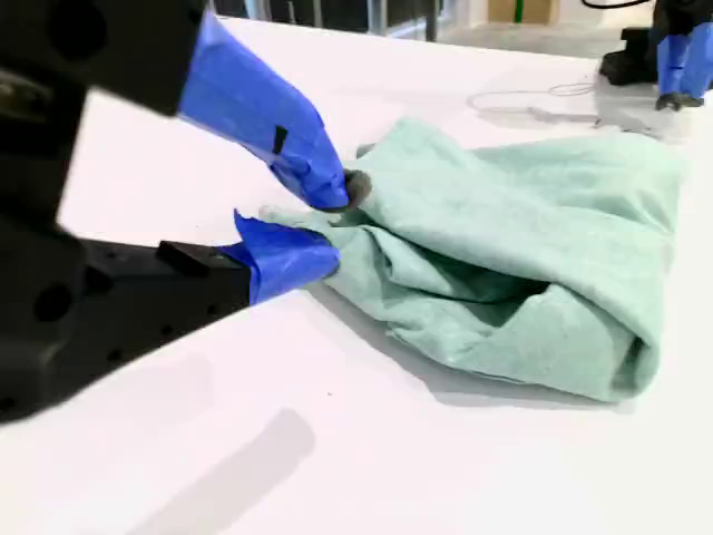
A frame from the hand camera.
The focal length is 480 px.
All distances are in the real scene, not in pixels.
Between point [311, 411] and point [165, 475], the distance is 41 mm.
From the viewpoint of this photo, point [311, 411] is 144 mm away.
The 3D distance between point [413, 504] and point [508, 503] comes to 23 mm.
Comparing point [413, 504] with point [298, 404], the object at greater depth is point [298, 404].
